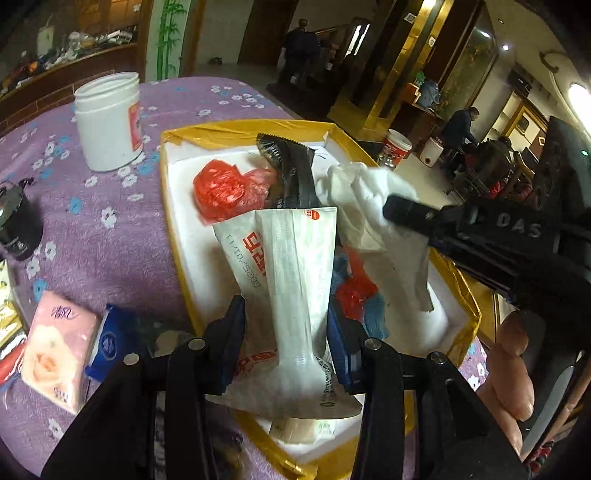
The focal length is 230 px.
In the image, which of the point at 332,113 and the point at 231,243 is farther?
the point at 332,113

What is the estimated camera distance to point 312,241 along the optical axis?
0.365 feet

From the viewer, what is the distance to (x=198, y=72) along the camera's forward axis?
2.64m

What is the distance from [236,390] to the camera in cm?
8.3

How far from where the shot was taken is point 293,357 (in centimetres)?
8.6

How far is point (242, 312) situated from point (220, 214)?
10.2 centimetres

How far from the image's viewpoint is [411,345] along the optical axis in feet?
0.55

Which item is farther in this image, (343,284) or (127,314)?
(343,284)

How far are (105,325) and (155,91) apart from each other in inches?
19.10

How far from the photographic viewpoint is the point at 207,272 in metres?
0.17

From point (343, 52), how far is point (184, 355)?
407.8cm

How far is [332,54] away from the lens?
2624mm

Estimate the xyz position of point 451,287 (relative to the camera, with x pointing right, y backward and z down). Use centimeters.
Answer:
(17.7, -19.0, 4.8)

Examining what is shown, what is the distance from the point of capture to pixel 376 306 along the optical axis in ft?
0.49

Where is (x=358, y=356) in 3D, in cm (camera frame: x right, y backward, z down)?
(2.7, -7.2, 4.1)

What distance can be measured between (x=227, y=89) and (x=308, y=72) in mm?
2922

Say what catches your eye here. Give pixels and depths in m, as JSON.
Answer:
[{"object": "white packet", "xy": [296, 281], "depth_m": 0.098}]

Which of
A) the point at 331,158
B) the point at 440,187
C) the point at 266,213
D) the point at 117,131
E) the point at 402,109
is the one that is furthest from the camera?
the point at 440,187
